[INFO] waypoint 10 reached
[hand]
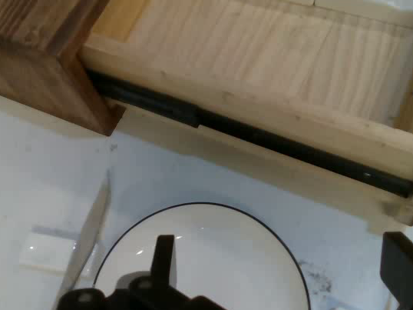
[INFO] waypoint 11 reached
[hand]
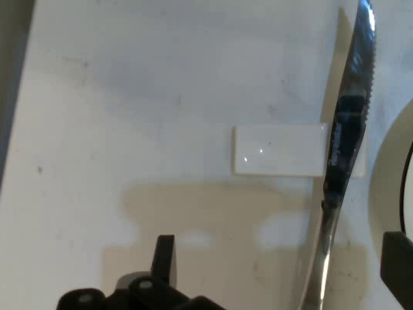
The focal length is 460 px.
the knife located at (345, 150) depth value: 10.4 in.
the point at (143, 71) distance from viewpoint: 11.9 in.
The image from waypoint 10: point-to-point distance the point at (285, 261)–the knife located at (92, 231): 7.2 in.
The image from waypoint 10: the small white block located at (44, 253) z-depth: 16.6 in.
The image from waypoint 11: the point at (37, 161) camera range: 12.4 in.
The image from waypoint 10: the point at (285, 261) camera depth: 15.3 in.
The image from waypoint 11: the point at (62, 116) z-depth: 12.3 in.
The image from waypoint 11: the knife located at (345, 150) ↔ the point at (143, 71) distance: 5.3 in.
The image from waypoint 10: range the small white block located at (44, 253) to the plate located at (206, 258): 5.9 in.
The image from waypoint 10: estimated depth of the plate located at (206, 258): 16.2 in.
